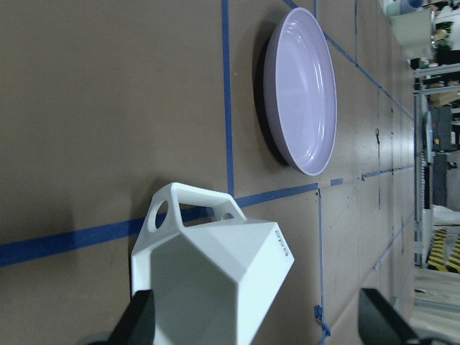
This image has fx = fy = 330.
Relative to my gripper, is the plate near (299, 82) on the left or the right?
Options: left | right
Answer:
right
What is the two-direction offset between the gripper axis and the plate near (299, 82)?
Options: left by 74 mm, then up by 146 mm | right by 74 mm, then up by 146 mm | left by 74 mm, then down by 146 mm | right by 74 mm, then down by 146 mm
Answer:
right by 74 mm, then up by 146 mm
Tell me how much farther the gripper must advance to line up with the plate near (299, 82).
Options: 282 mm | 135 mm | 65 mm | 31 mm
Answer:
282 mm
